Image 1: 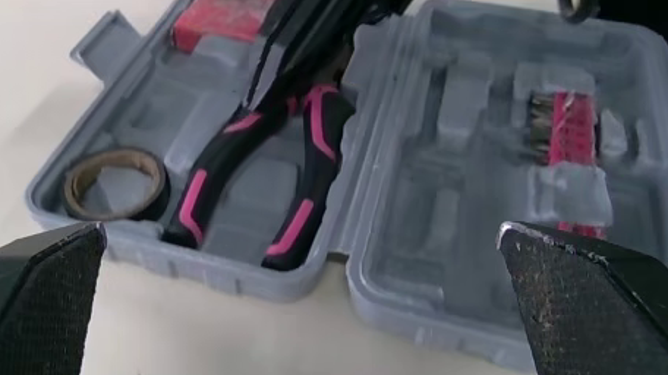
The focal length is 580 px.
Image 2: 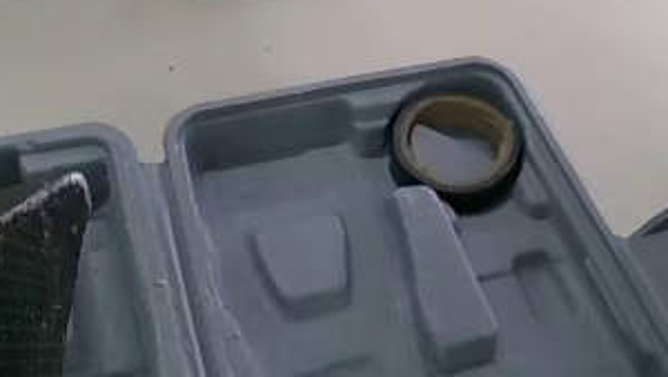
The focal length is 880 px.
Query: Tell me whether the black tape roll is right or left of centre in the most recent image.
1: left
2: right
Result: 2: right
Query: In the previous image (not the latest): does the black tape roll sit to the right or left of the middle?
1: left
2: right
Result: 1: left
